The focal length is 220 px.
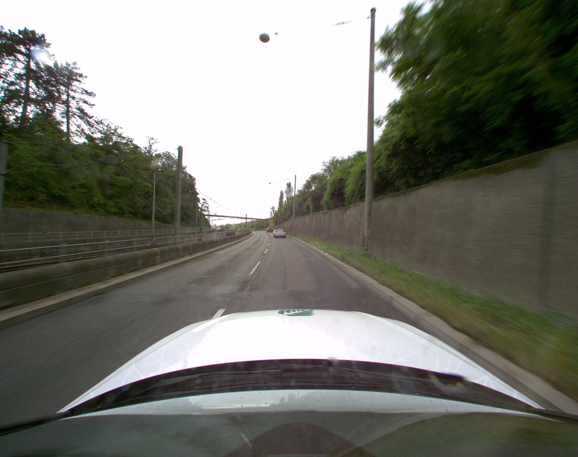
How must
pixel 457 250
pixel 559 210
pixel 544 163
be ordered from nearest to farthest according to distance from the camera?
pixel 559 210 < pixel 544 163 < pixel 457 250

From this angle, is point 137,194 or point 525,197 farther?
point 137,194

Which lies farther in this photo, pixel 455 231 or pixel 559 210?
pixel 455 231

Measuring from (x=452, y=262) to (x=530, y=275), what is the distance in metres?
1.49

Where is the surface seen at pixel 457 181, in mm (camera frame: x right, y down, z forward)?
(3661, -991, 4810)

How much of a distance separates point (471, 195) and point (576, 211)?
1708 millimetres

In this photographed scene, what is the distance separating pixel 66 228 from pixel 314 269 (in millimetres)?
28804

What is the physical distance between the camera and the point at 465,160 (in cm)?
712

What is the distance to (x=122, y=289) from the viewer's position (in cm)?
577

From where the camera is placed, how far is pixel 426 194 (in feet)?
19.3

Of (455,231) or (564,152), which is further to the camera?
(455,231)

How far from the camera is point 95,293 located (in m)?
5.03

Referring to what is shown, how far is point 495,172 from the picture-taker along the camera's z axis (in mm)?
3916

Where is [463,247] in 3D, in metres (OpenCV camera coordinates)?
(3.50, 0.41, 4.44)

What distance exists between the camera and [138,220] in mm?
35808

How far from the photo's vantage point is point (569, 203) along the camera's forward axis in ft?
9.31

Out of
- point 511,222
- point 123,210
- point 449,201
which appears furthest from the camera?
point 123,210

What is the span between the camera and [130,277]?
6235mm

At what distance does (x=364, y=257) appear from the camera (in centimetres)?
879

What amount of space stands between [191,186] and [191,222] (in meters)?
16.5

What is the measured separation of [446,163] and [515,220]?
587 centimetres

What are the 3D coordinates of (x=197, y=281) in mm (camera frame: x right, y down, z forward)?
(-2802, 1557, 6315)

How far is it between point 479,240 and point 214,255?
1129 cm
